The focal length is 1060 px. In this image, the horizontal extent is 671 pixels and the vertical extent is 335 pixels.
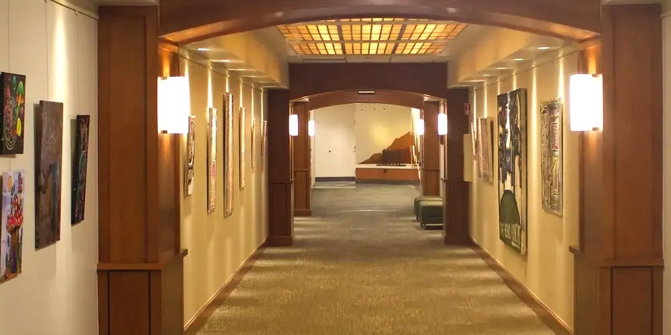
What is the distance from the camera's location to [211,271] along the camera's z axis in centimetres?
1165

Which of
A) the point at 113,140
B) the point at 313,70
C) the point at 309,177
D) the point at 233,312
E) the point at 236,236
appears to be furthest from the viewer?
the point at 309,177

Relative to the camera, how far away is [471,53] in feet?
46.6

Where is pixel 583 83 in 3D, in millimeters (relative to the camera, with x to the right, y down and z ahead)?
(1640, -557, 6928)

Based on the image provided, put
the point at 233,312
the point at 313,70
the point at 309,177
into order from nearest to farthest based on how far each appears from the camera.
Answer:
the point at 233,312 < the point at 313,70 < the point at 309,177

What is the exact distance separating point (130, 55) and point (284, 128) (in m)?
11.8

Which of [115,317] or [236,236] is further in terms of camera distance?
[236,236]

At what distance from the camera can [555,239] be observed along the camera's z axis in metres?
10.4

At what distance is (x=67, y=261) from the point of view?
6.06 metres

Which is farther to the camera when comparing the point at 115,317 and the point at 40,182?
the point at 115,317

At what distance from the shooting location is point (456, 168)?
61.1ft

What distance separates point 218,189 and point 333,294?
200 centimetres

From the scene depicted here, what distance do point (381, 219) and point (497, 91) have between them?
30.0 ft

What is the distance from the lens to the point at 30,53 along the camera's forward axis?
5380 millimetres

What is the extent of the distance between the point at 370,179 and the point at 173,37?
32.1 meters

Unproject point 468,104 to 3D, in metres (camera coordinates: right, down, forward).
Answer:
(2.36, -1.12, 18.69)

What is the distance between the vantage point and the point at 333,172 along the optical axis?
40012mm

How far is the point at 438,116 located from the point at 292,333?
11.4 m

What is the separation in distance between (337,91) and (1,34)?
14104 mm

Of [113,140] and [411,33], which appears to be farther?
[411,33]

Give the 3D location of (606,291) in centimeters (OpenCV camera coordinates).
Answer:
(175, 80, 678)

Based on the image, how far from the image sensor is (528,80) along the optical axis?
1189cm

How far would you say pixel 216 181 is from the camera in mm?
11804
